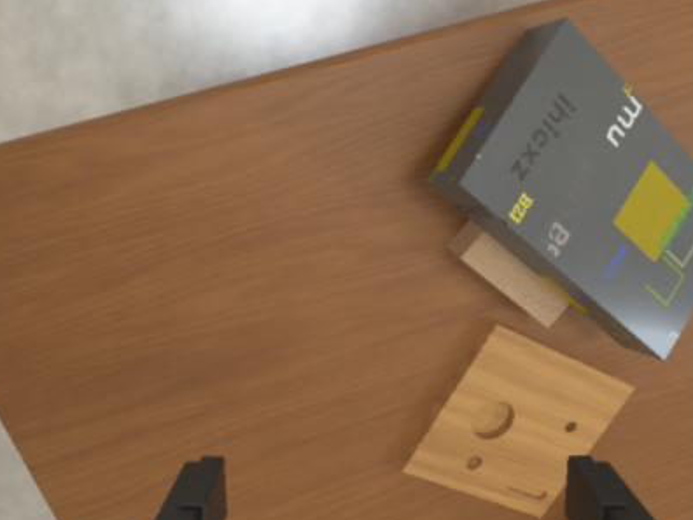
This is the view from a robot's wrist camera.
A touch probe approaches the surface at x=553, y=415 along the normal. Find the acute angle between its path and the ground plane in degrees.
90
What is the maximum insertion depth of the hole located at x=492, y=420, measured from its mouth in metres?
0.007
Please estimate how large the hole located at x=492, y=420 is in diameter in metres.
0.029
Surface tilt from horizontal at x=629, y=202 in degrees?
15
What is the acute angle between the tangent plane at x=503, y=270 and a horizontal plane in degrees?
0
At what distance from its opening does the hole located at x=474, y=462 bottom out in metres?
0.005
